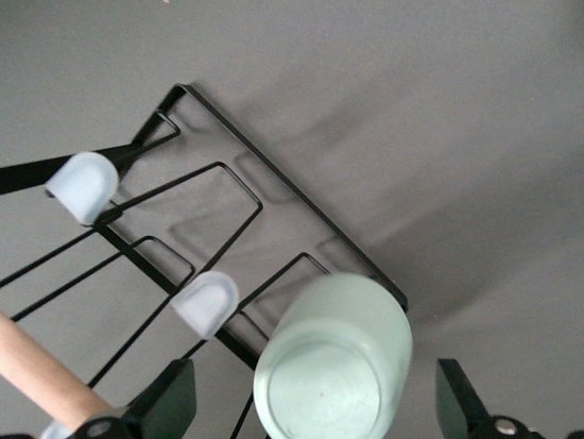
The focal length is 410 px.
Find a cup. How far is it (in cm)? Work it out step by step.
Location: (333, 369)
Endpoints: (270, 337), (399, 401)
Apparent size = sqrt((399 - 270)**2 + (401 - 337)**2) = 144 px
True size ~ 6.3 cm
Depth = focal length * true size / apparent size = 410 * 6.3 / 144 = 17.9 cm
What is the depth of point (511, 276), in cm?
30.2
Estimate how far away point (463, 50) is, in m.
0.262
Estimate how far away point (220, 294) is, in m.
0.152
